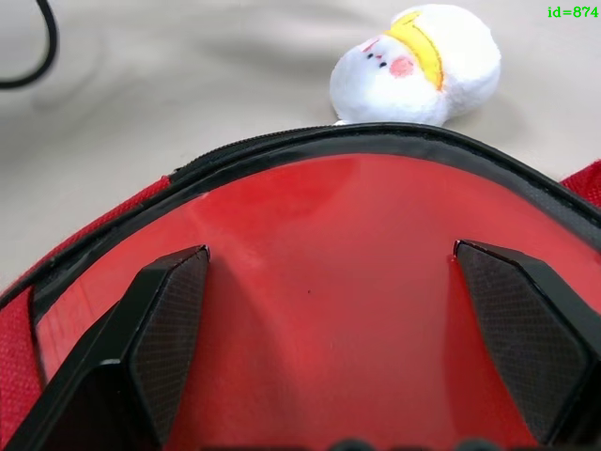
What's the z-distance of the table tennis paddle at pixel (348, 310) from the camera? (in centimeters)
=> 9.7 cm or so.
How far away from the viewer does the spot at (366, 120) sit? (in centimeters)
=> Around 15.9 cm.
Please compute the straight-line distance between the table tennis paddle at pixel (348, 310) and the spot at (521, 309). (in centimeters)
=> Somewhere around 4.0 cm.
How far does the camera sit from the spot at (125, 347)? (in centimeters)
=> Its depth is about 5.9 cm.
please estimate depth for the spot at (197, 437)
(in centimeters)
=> Maybe 8.3 cm.
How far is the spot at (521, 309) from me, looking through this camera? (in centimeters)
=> 7.2 cm.
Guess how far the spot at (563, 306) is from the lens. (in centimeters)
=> Maybe 6.4 cm.
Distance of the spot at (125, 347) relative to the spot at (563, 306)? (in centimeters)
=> Close to 7.4 cm.
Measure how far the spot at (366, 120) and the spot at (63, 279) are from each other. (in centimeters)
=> My estimate is 12.6 cm.
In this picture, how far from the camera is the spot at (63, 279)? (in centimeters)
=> Maybe 10.9 cm.
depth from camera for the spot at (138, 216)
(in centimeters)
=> 11.3 cm or so.
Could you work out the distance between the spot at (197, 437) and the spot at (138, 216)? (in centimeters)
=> roughly 6.4 cm
